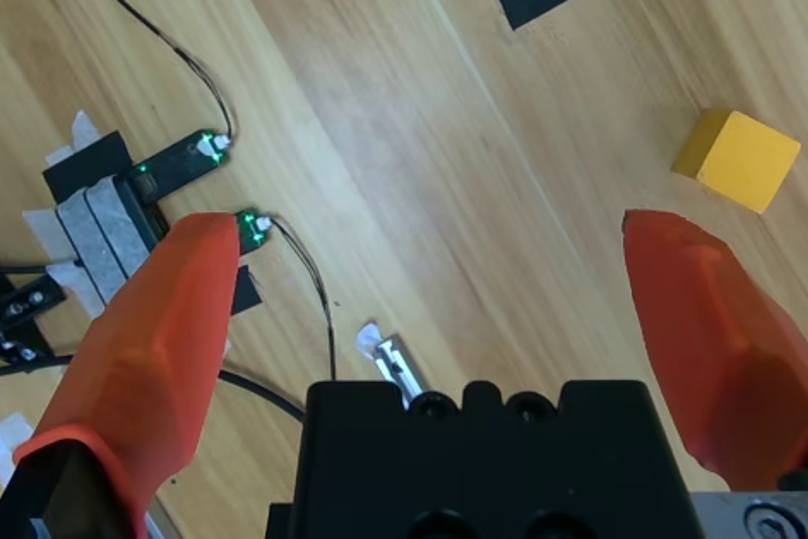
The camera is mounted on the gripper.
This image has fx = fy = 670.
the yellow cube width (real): 50 mm.
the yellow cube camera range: 329 mm.
